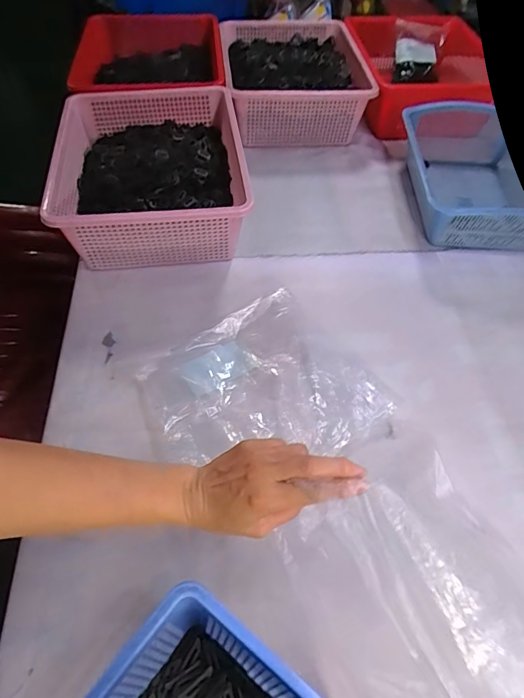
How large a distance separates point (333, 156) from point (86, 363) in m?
0.68

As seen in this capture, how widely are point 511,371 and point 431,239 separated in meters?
0.26

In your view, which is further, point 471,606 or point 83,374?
point 83,374

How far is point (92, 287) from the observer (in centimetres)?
69.8

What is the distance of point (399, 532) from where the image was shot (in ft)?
1.06

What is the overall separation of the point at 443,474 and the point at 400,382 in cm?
15.8

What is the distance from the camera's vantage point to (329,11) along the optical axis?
105.9 centimetres

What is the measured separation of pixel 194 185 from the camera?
741mm

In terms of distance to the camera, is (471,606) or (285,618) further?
(285,618)

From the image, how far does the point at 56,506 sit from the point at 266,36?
3.742ft

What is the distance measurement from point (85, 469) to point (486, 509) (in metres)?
0.46

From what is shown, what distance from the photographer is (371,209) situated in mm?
826

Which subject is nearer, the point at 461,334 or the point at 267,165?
the point at 461,334

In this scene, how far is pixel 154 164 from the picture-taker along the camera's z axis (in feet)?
2.46

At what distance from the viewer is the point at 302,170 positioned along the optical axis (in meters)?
0.91

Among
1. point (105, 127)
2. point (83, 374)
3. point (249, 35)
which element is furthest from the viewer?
point (249, 35)

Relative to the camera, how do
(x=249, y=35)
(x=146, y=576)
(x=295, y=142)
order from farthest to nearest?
(x=249, y=35), (x=295, y=142), (x=146, y=576)

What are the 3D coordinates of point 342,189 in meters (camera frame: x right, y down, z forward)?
(0.163, -0.323, 0.871)

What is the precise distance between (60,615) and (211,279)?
493 mm

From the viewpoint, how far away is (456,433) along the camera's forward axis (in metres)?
0.56

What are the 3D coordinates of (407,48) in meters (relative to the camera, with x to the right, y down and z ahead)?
(0.371, -0.765, 1.095)

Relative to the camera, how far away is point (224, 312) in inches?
25.94

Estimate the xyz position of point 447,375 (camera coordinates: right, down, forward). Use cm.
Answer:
(26.6, 3.8, 61.6)
